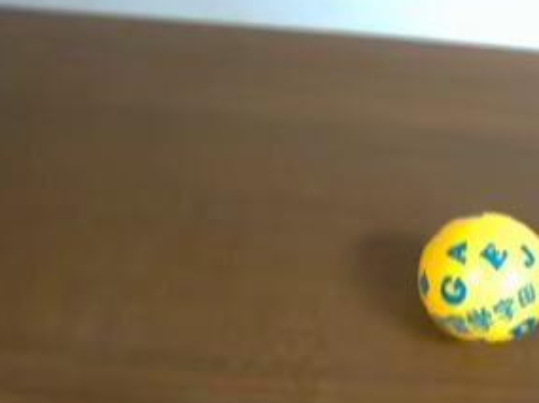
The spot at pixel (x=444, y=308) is 3.5 cm above the tabletop.
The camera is 25.2 cm above the tabletop.
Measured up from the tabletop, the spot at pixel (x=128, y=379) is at 0.0 cm.
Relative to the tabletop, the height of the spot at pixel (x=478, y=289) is 5.1 cm.
